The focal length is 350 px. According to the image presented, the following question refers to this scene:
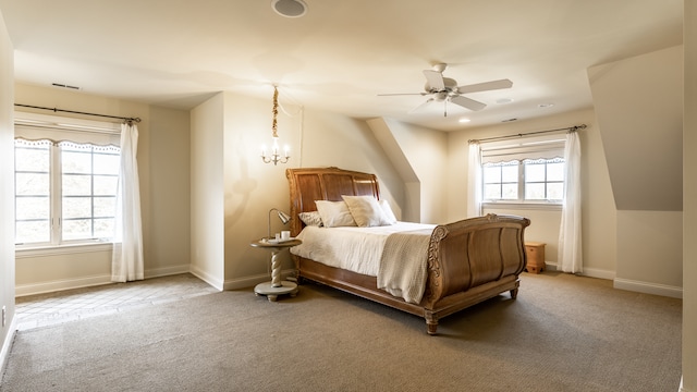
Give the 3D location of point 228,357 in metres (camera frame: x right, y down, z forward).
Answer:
(-0.90, 1.20, 2.57)

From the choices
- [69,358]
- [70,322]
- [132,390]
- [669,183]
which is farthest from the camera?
[669,183]

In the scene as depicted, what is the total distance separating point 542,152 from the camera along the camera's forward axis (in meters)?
5.79

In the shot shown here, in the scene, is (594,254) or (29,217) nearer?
(29,217)

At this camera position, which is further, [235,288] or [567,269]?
[567,269]

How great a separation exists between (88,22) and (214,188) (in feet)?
7.85

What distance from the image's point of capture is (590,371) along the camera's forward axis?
238 centimetres

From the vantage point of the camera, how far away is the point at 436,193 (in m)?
6.82

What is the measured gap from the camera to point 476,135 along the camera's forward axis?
261 inches

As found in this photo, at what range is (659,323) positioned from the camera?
10.7ft

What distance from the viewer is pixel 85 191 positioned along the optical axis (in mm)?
4629

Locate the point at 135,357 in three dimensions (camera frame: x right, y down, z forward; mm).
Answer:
(-1581, 1201, 2568)

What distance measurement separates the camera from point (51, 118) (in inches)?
168

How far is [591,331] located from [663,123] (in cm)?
231

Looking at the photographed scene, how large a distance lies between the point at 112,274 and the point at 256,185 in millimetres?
2277

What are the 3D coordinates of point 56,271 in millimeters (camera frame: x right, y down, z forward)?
(-3673, 951, 4344)

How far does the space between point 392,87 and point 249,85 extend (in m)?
1.71

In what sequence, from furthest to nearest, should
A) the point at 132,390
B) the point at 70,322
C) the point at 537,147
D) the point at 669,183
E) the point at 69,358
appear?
the point at 537,147, the point at 669,183, the point at 70,322, the point at 69,358, the point at 132,390

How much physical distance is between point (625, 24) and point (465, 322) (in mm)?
2762

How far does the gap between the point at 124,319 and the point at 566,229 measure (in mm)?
5916

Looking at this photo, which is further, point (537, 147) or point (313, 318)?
point (537, 147)

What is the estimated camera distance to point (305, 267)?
4.60 m

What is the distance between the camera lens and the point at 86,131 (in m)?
4.56
